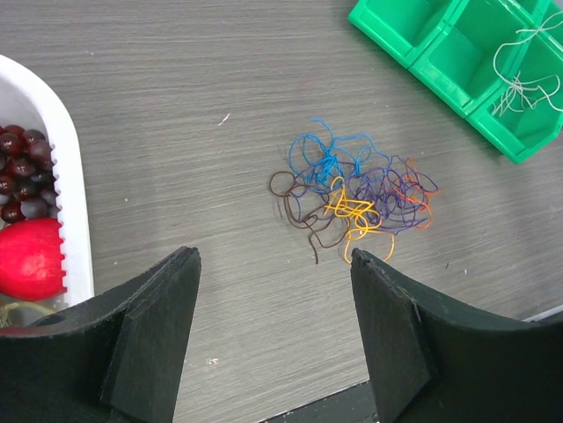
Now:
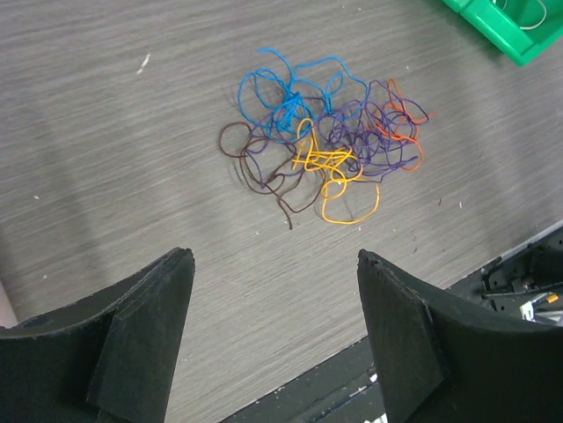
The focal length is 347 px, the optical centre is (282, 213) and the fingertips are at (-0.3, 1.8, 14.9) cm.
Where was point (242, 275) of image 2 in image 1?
[271, 295]
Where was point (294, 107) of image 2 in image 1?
[330, 166]
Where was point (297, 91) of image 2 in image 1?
[335, 154]
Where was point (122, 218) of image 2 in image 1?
[185, 228]
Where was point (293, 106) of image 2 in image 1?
[329, 165]
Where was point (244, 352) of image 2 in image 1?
[261, 368]
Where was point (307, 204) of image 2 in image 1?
[333, 243]
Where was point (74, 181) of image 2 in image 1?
[156, 193]
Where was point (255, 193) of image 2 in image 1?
[293, 226]
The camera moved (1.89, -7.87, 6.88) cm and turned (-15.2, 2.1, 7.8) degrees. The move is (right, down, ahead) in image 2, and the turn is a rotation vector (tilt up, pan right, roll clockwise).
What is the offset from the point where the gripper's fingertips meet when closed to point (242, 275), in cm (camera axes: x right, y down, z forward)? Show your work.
Match in image 1: (271, 295)
Lens distortion: small
With the camera's turn undone = (271, 295) rotated by (15.2, -2.1, -7.8) degrees = (263, 203)
Disparity in y = 203 - 275 = -72 px
Pixels from centre = 203 - 213 = -10 px
Depth = (focal length * move down - pixels from centre * move ahead) / disparity = (347 * (-7.87) - (-10) * 6.88) / (-72) = (-2730.89 - (-68.8)) / (-72) = -2662.09 / (-72) = 37.0 cm
Right of the camera = (x - centre x) * depth / focal length = (242 - 282) * 37.0 / 347 = -4.3 cm
Down from the camera = (y - centre y) * depth / focal length = (275 - 213) * 37.0 / 347 = 6.6 cm
Offset = (right, down, depth) - fingertips = (-4.3, 6.6, 37.0) - (-0.3, 1.8, 14.9) = (-4.0, 4.8, 22.1) cm
Between the fingers? no
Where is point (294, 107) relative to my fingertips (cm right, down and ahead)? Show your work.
Match in image 1: (330, 166)
Lens distortion: small
With the camera's turn undone = (330, 166) rotated by (15.2, -2.1, -7.8) degrees = (306, 61)
Disparity in y = 61 - 107 = -46 px
Pixels from centre = 61 - 213 = -152 px
Depth = (focal length * move down - pixels from centre * move ahead) / disparity = (347 * (-7.87) - (-152) * 6.88) / (-46) = (-2730.89 - (-1045.76)) / (-46) = -1685.13 / (-46) = 36.6 cm
Right of the camera = (x - centre x) * depth / focal length = (294 - 282) * 36.6 / 347 = 1.3 cm
Down from the camera = (y - centre y) * depth / focal length = (107 - 213) * 36.6 / 347 = -11.2 cm
Offset = (right, down, depth) - fingertips = (1.3, -11.2, 36.6) - (-0.3, 1.8, 14.9) = (1.6, -13.0, 21.7) cm
Between the fingers? no
